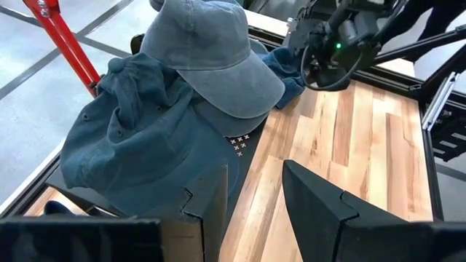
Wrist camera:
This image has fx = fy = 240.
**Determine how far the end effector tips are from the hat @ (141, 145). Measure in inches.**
6in

